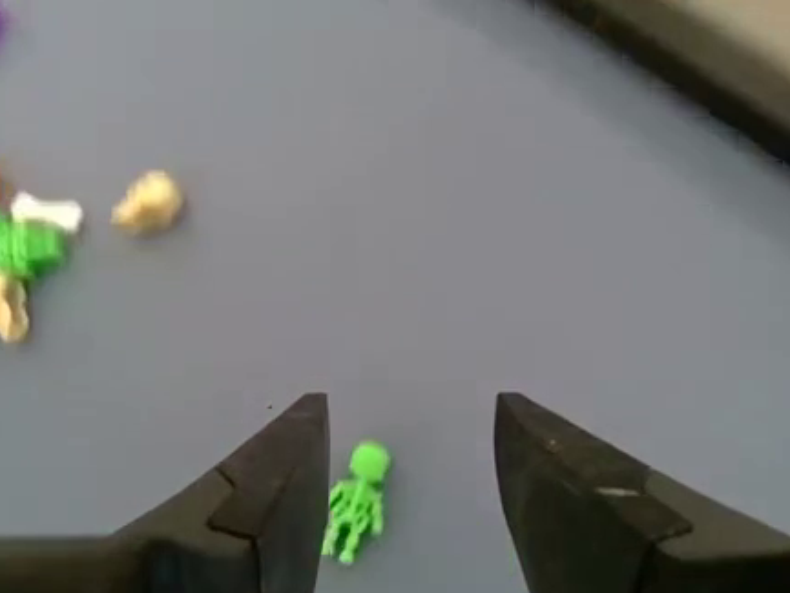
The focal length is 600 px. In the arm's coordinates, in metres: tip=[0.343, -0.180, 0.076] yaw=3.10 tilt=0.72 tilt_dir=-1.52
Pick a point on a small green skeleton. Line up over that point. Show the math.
Small green skeleton: pixel (358, 497)
Spot straight below the gripper: (413, 473)
Gap right in the image ≈ -0.016 m
Gap up in the image ≈ -0.008 m
Image right, in the arm's axes = (cos(yaw), sin(yaw)) = (cos(3.10), sin(3.10)) = (-0.999, 0.042)
Image up, in the arm's axes = (-sin(yaw), cos(yaw)) = (-0.042, -0.999)
Move = gap right × image right + gap up × image up = -0.016 × (-0.999, 0.042) + (-0.008) × (-0.042, -0.999) = (0.016, 0.007) m
Goal = tip + move = (0.343, -0.180) + (0.016, 0.007) = (0.359, -0.173) m
Length of the move = √(0.016² + 0.007²) = 0.017 m
Lined up to begin with (within 0.02 m)? 0.017 < 0.02, so yes
